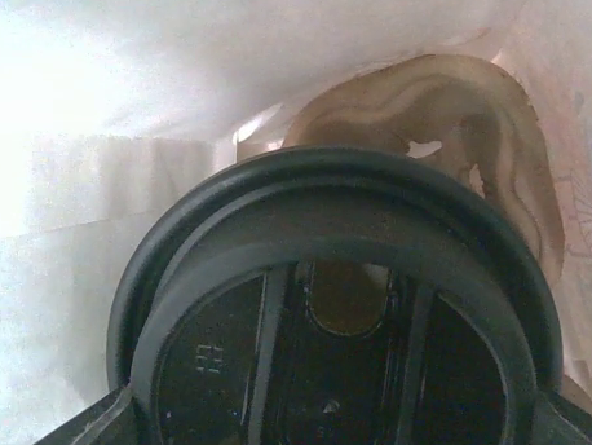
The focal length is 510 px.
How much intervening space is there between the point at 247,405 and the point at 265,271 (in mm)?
25

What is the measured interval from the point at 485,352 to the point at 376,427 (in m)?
0.02

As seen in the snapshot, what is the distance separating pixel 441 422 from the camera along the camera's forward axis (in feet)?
0.27

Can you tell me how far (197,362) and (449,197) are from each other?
0.05 metres

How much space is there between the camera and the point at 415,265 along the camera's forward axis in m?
0.07

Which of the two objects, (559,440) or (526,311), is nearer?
(559,440)

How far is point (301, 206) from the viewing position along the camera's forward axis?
0.278 feet

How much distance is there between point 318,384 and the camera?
8.7 cm

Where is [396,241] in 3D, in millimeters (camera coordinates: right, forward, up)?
(15, 76, -3)

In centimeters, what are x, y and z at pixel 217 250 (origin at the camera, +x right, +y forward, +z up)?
(-1.2, 7.9, -0.4)

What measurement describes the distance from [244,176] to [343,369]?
0.124 feet

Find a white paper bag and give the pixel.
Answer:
(102, 53)

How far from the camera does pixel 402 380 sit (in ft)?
0.27

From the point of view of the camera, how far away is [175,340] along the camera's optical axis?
0.274ft

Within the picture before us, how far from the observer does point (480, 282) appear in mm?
77

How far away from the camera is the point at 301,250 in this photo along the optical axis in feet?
0.25

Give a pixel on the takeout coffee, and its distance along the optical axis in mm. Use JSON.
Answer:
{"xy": [335, 351], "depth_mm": 87}

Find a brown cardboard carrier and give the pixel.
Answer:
(451,118)
